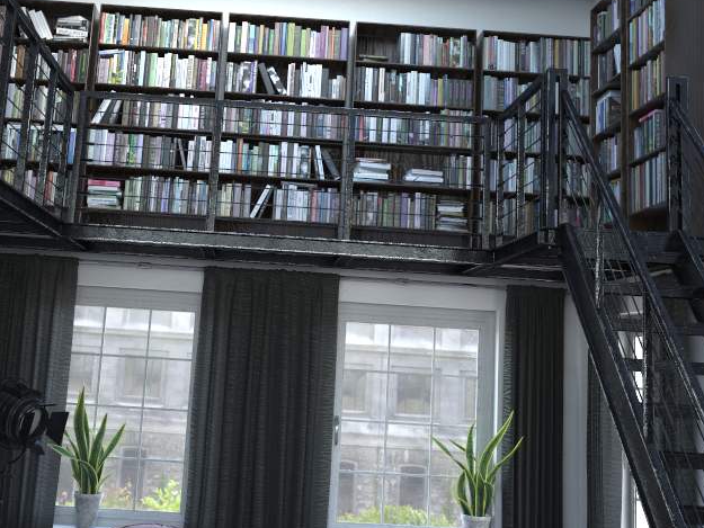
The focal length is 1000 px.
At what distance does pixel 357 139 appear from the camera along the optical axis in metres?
6.86

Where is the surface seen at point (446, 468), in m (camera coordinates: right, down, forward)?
(0.65, 1.40, 7.14)

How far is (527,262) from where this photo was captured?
6.22m

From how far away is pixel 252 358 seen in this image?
680 cm

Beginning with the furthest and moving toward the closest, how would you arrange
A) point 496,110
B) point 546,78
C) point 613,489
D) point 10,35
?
point 496,110 > point 613,489 > point 546,78 > point 10,35

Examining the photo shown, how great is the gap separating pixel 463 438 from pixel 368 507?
0.81m

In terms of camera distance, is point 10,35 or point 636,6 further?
point 636,6

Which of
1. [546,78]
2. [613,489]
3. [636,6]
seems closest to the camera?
[546,78]

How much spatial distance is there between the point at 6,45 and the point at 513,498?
4.42m

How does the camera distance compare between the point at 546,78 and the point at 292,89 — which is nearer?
the point at 546,78

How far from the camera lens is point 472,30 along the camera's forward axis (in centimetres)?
700

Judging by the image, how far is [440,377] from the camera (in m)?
7.19

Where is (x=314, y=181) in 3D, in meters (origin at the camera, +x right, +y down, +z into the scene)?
(-0.26, -0.57, 6.85)

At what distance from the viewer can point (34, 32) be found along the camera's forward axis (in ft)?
15.9

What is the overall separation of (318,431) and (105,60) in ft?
9.59

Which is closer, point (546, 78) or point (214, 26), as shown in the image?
point (546, 78)

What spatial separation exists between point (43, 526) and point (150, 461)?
800mm

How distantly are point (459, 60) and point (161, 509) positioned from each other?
3.72m

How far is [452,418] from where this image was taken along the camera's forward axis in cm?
717

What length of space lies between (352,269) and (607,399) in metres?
2.96

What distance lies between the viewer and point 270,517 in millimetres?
6756

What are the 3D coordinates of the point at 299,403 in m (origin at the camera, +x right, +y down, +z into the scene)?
(-0.36, 0.93, 6.80)

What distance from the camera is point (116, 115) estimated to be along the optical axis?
6748 millimetres
